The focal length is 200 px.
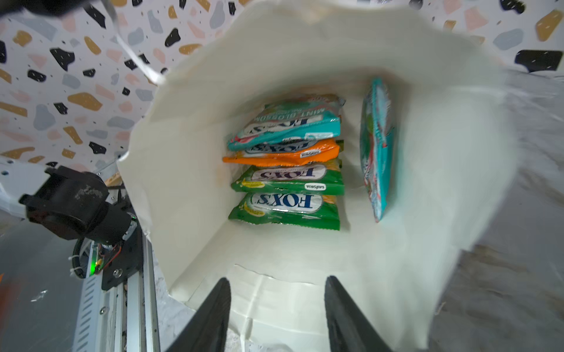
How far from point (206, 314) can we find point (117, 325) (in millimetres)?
351

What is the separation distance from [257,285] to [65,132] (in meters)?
0.660

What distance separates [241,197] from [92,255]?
1.174ft

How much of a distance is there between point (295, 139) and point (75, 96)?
600mm

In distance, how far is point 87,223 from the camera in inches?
12.15

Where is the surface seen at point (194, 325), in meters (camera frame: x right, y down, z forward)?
(-0.027, 0.047, 0.065)

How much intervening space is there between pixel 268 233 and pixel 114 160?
2.044 ft

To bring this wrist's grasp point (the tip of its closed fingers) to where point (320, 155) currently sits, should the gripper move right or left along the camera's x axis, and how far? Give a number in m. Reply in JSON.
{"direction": "right", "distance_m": 0.047}

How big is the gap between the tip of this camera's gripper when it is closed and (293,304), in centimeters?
9.1

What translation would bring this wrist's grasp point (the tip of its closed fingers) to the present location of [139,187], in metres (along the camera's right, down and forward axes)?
(-0.093, -0.042, 0.040)

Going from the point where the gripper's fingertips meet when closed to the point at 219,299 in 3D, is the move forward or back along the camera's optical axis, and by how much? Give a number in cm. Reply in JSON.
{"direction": "back", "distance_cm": 1.7}

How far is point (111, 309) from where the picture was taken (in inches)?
12.26

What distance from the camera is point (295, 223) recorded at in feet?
0.751

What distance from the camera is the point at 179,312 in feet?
0.922

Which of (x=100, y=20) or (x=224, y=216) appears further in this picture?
(x=100, y=20)

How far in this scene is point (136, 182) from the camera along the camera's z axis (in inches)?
5.19

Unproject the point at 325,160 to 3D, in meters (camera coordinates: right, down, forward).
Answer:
(0.052, -0.015, 0.217)

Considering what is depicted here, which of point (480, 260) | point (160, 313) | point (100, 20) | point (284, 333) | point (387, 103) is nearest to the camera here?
point (284, 333)

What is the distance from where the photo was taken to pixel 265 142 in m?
0.235

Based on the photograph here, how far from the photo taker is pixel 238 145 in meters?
0.244

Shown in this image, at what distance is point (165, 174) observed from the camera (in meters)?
0.157

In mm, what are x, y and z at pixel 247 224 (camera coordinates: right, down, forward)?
(-37, 58, 246)

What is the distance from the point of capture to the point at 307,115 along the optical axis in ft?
0.767

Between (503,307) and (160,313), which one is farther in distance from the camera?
(160,313)

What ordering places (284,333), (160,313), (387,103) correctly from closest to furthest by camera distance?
(284,333)
(387,103)
(160,313)

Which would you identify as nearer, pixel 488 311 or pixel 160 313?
pixel 488 311

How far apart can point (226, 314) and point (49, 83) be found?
0.677m
